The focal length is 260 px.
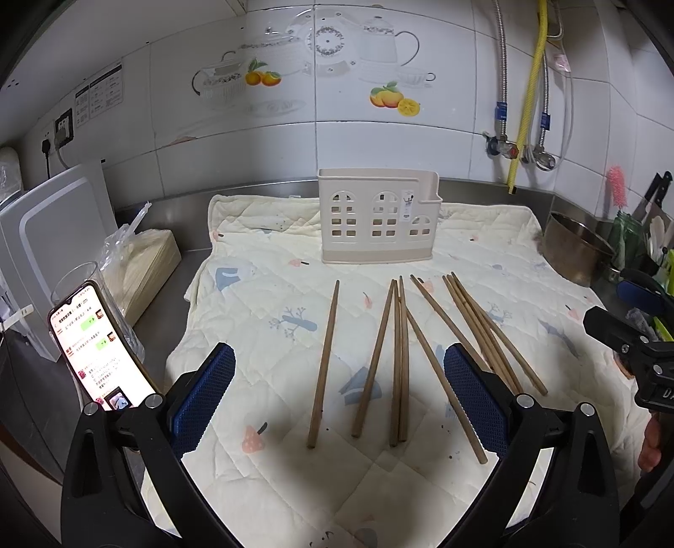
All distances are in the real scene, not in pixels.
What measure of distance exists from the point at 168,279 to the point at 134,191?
23.9cm

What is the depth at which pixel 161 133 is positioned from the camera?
370mm

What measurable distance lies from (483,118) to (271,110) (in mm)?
435

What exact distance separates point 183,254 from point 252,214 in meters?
0.186

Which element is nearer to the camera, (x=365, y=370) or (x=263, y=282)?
(x=365, y=370)

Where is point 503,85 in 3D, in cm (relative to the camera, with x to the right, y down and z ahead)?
(33.6, -38.2, 34.5)

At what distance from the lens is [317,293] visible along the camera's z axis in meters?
0.362

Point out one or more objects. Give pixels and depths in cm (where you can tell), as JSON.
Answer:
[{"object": "lit phone", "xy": [99, 346]}, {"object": "quilted cloth", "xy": [261, 270], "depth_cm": 40.1}, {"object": "white appliance", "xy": [51, 236]}, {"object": "steel worktop", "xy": [169, 219], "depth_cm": 44.6}, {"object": "beige utensil holder", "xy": [377, 215], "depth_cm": 37.8}, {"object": "wooden chopsticks", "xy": [404, 362], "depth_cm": 25.6}]

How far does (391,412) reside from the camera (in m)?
0.211

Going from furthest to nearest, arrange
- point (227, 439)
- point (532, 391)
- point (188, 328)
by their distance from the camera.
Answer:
1. point (188, 328)
2. point (532, 391)
3. point (227, 439)

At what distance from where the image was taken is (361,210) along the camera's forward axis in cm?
37.2

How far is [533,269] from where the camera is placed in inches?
15.88

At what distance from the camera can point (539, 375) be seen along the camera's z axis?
0.719 ft

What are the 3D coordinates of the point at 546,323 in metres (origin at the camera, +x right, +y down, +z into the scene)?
(0.302, 0.074, 0.285)

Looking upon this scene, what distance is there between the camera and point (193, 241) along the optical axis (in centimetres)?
48.0

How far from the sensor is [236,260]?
0.409 meters

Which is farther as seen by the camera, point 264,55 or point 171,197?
point 171,197

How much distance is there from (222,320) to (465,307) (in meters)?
0.324
